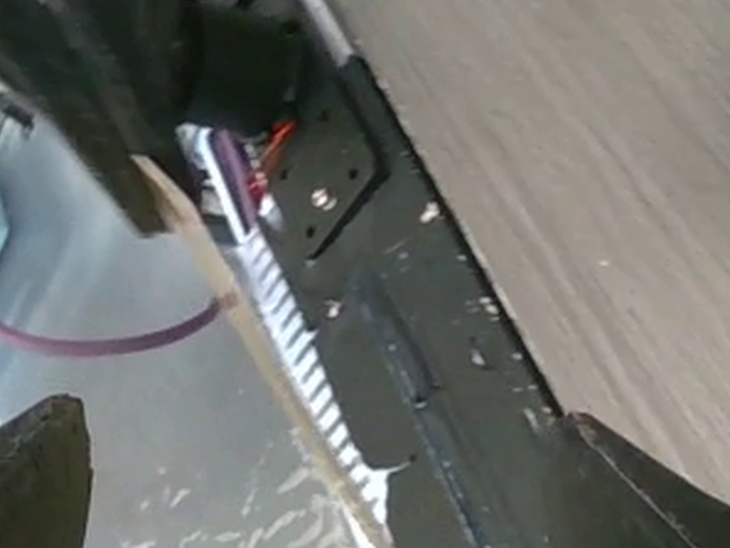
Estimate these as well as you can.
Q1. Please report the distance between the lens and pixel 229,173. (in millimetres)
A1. Roughly 579 millimetres.

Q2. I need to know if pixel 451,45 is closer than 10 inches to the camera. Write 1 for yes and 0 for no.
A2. 0

